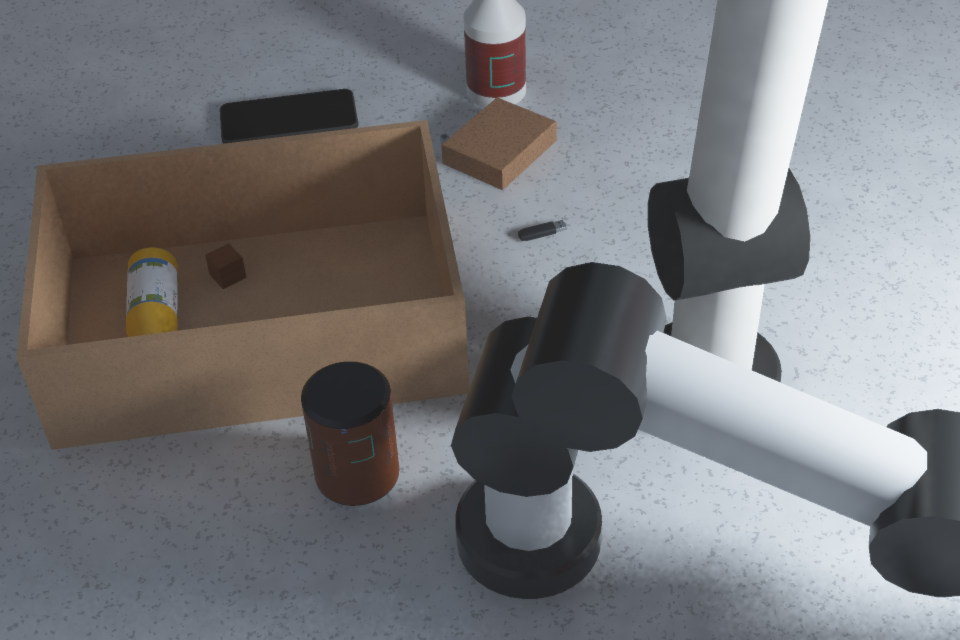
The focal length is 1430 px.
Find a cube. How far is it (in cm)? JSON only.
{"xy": [225, 266], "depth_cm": 140.2}
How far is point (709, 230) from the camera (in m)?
1.120
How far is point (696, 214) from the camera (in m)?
1.123
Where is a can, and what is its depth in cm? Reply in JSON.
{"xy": [351, 432], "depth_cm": 115.3}
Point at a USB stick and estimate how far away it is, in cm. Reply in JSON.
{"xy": [541, 230], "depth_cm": 145.7}
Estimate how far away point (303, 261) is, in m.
1.443
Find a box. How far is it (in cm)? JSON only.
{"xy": [499, 143], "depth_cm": 152.9}
